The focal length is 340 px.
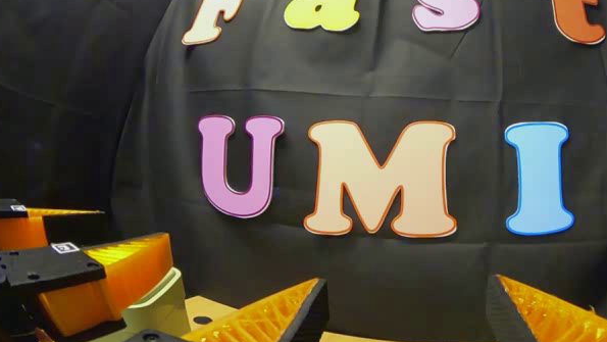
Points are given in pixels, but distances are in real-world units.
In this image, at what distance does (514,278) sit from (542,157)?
1.121 ft

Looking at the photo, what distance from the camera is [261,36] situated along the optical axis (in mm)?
977

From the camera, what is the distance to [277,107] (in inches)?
35.65

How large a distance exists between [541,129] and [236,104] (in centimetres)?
85.1

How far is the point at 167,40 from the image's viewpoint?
112.5cm

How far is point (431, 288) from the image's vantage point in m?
0.697

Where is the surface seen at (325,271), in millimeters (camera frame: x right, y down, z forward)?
(43, 291, 808)

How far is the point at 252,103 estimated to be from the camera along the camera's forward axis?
36.92 inches

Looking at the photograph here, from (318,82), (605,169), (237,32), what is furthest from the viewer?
(237,32)

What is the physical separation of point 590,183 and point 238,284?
99.9 centimetres

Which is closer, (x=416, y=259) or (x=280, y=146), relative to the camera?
(x=416, y=259)

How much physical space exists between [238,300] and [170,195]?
0.419 m

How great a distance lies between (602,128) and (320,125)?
2.465ft

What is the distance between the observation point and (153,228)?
1047 mm

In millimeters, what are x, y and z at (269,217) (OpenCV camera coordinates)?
(-95, 143, 878)

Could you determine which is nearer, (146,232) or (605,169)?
(605,169)

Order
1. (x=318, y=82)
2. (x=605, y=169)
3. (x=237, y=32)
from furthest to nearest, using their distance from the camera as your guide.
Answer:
(x=237, y=32) → (x=318, y=82) → (x=605, y=169)

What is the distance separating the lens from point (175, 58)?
109.9 centimetres

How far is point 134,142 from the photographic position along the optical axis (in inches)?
43.46

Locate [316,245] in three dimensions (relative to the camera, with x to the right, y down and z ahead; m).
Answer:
(0.026, 0.216, 0.823)

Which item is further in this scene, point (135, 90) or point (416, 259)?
point (135, 90)

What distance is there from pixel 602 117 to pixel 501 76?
12.25 inches

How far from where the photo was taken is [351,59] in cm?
85.6
